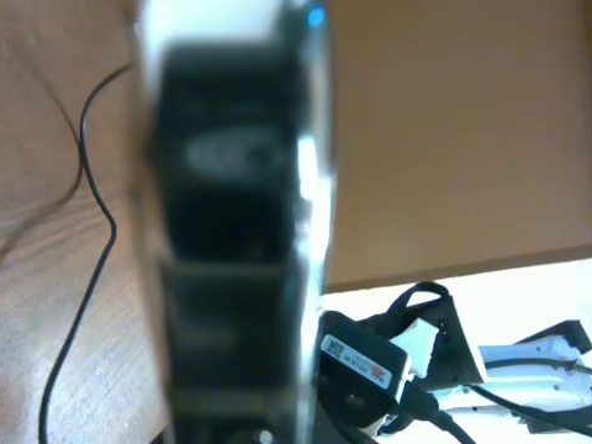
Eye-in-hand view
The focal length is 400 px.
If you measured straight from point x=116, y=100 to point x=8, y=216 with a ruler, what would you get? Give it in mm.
roughly 228mm
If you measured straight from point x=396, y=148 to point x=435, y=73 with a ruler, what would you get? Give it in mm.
roughly 173mm
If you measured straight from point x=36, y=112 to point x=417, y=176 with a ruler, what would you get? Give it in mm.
roughly 782mm
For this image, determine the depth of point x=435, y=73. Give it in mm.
Point x=435, y=73 sits about 873mm away.
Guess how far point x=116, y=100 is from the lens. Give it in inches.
Somewhere near 17.6in.
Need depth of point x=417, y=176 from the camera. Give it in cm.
It's roughly 92.7cm from the lens.
